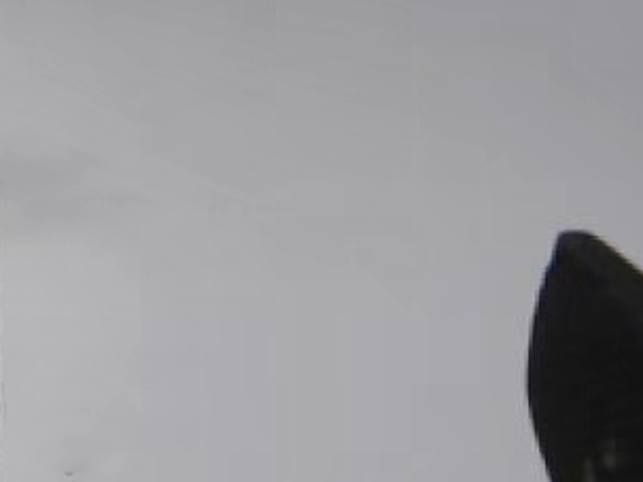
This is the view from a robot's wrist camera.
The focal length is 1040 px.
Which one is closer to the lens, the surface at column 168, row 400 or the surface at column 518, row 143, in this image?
surface at column 168, row 400
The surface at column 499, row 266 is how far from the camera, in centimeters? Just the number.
34.0
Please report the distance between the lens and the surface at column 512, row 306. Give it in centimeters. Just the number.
33.4
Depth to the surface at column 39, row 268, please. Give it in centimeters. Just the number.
32.5
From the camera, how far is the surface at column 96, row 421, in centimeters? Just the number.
30.6
